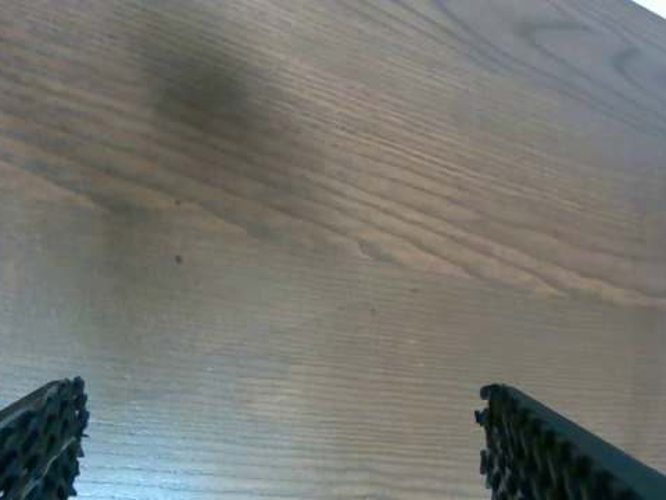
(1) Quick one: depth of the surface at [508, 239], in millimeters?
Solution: 385 mm
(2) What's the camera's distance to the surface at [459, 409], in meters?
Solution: 0.334 m
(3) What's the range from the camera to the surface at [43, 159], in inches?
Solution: 9.2 in
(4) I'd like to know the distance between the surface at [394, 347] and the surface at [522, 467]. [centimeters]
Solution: 23.3 cm
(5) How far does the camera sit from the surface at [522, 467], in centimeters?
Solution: 8.6 cm
